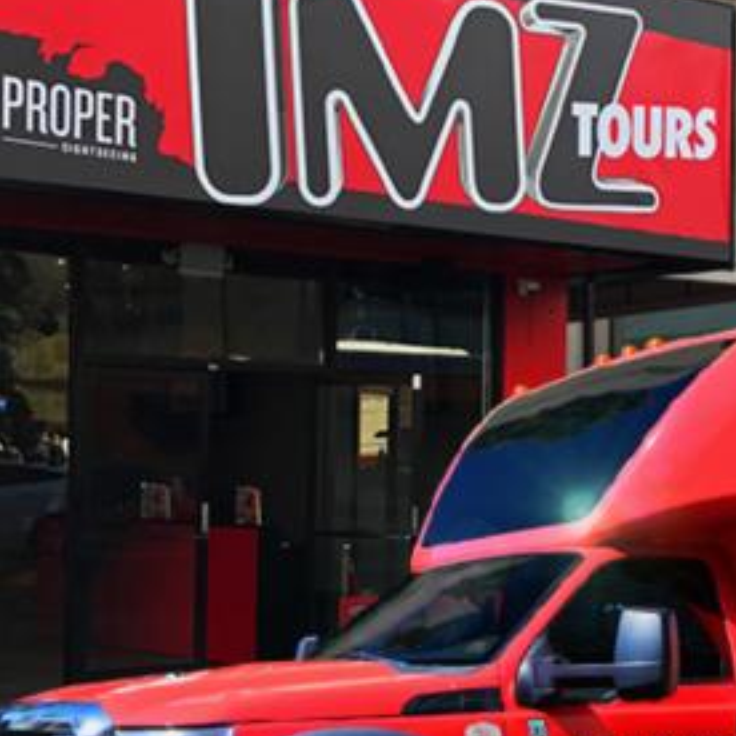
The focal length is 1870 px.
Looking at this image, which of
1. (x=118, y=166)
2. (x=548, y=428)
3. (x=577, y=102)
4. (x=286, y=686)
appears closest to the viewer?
(x=286, y=686)

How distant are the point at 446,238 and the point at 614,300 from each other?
550cm

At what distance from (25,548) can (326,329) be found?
2.51 metres

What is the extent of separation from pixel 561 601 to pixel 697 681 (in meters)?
0.63

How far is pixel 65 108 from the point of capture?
1002 cm

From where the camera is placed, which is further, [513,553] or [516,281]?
[516,281]

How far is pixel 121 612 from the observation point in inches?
477

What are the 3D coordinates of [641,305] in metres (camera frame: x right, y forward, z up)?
(2.58, 17.57, 0.59)

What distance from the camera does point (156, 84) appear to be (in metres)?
10.4

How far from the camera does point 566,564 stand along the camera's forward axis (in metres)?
6.40

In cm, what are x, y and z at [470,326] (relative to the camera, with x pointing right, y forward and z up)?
(74, 1345, 30)

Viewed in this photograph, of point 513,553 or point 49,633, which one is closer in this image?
point 513,553

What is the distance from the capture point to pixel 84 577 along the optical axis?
1174 centimetres

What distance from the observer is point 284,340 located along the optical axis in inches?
495

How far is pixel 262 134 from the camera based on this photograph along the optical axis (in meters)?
10.8

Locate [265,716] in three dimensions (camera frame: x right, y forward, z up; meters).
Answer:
(-0.31, 5.64, -1.04)

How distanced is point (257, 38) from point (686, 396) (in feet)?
16.2

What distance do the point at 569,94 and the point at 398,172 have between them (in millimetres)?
1515

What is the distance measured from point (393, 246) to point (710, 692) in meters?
6.53

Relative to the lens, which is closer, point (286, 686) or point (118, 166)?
point (286, 686)

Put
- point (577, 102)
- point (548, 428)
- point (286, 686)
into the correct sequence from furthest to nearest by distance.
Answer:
1. point (577, 102)
2. point (548, 428)
3. point (286, 686)

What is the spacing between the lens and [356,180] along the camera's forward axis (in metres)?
11.2

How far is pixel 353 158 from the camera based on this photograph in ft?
36.6
